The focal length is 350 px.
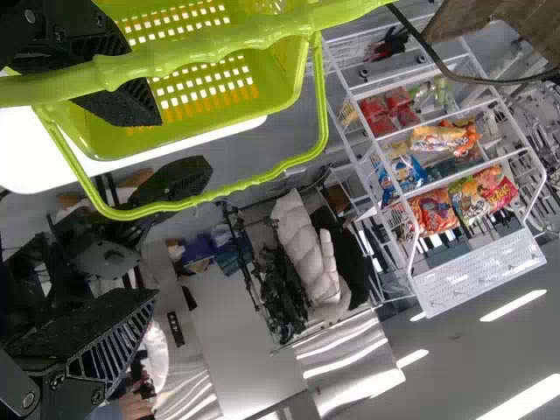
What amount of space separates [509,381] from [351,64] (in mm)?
3661

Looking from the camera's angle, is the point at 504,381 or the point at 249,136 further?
the point at 504,381

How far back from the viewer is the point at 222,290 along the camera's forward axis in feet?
15.874

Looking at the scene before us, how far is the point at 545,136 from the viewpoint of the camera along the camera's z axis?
9.513ft

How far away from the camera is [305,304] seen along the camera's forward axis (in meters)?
3.478

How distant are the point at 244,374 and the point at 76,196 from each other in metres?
3.404

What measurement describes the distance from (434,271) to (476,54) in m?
1.896

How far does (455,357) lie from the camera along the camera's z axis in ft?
15.428

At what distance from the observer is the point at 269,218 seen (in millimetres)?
3433

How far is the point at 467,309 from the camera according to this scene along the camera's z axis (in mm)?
6442

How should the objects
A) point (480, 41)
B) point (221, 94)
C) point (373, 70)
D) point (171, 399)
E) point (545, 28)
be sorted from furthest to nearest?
point (171, 399), point (480, 41), point (373, 70), point (545, 28), point (221, 94)

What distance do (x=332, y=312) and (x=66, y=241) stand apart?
127.75 inches

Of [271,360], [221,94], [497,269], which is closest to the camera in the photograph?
[221,94]

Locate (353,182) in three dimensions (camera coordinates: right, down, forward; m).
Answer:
(0.881, -0.290, 4.114)

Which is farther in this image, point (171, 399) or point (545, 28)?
point (171, 399)

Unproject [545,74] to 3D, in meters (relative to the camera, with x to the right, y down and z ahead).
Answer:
(1.113, -0.552, 1.423)

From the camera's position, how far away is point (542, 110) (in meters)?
3.664

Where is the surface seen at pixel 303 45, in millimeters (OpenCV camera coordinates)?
(24, -162, 344)

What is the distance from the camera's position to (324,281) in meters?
3.325

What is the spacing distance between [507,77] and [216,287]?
13.641 feet

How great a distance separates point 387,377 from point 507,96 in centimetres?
312.9

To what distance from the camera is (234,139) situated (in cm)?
245.1

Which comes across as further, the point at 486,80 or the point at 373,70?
the point at 373,70
